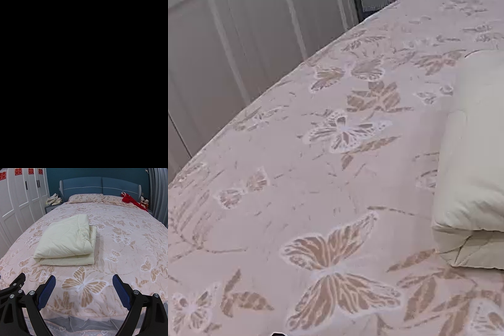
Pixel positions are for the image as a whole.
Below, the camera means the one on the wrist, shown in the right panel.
Q: Are the camera and the bed @ (339, 203) less than 30 centimetres apart?
A: no
Q: Guess how far the point at (169, 295) is from the lens.
A: Approximately 36.6 centimetres.
Q: What's the camera depth reading for the point at (350, 26)?
A: Its depth is about 196.8 centimetres.
Q: Camera-to-point at (289, 201) range?
A: About 42.8 centimetres.
Q: From where the camera is, is the point at (337, 18) the more distant one compared to the point at (325, 306)?
A: yes
Q: What distance separates the point at (409, 186) from the camera?
A: Estimated at 39.5 centimetres.
Q: What's the spatial distance between the bed @ (339, 203) and the point at (325, 306)?
A: Roughly 12.7 centimetres in a straight line.
Q: Estimate how far the point at (289, 201) lies from the point at (409, 186) in the physical scene.
A: That's roughly 13.4 centimetres.
